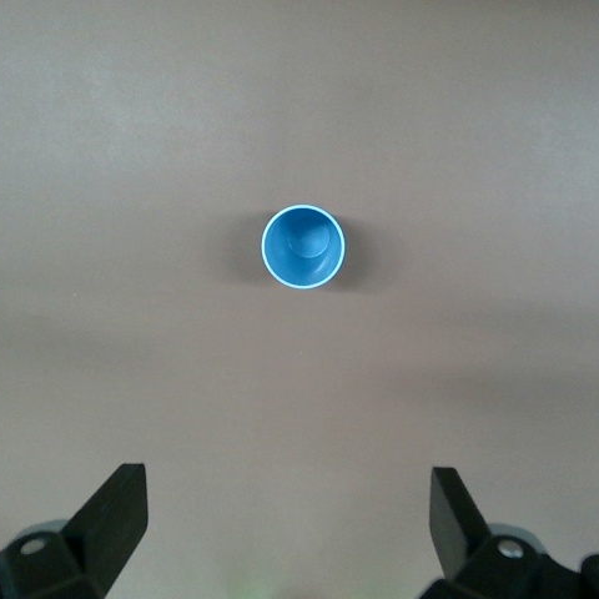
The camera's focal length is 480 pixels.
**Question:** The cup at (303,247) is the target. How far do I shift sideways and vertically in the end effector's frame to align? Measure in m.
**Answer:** In the end effector's frame, pointing the fingers straight at the cup at (303,247) calls for a shift of 0.010 metres left and 0.075 metres up.

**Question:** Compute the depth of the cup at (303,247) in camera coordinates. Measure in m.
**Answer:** From the lens, the cup at (303,247) is about 0.558 metres away.

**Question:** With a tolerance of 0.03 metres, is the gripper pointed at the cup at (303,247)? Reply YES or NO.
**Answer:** NO

